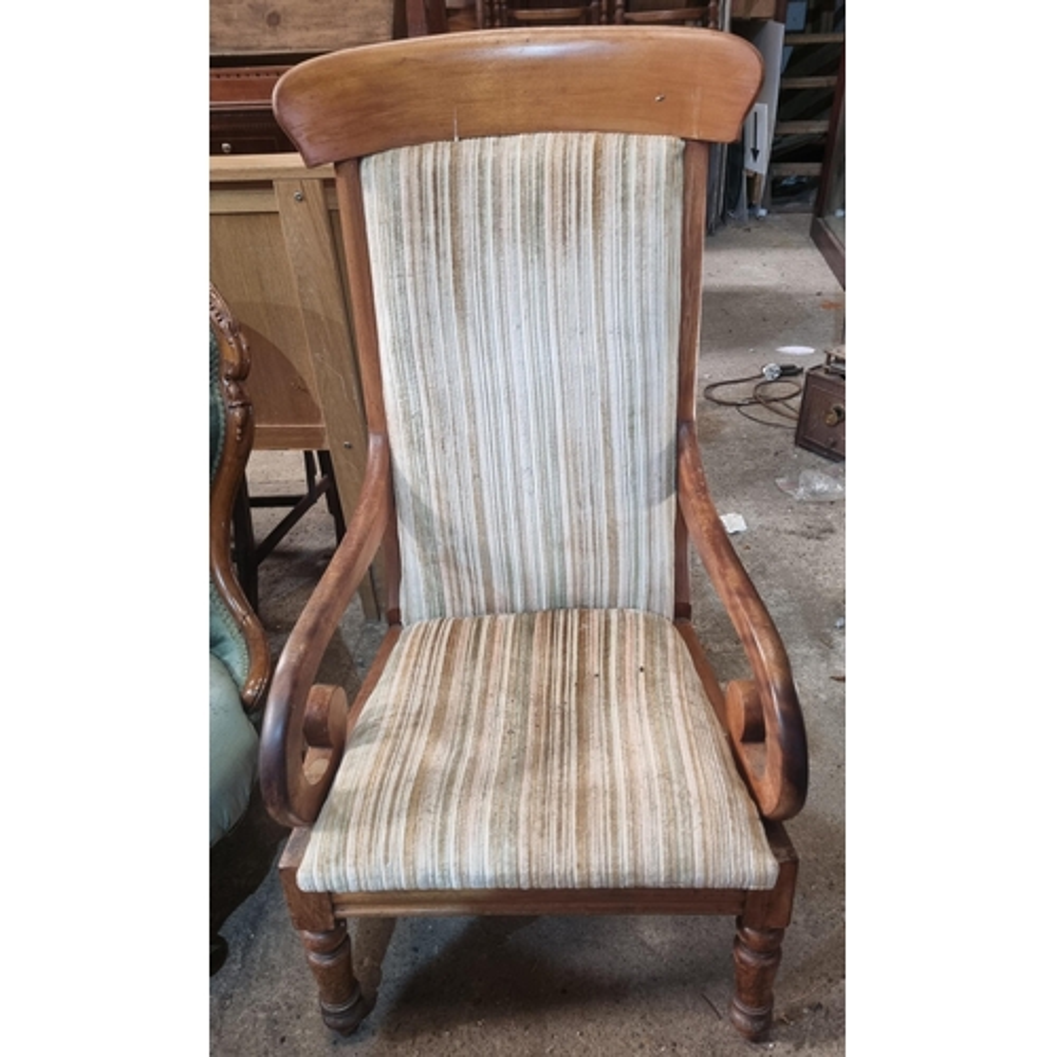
Which has more distance from the camera: the mahogany chair frame at [320, 713] or the electrical cord at [762, 394]?
A) the mahogany chair frame B) the electrical cord

B)

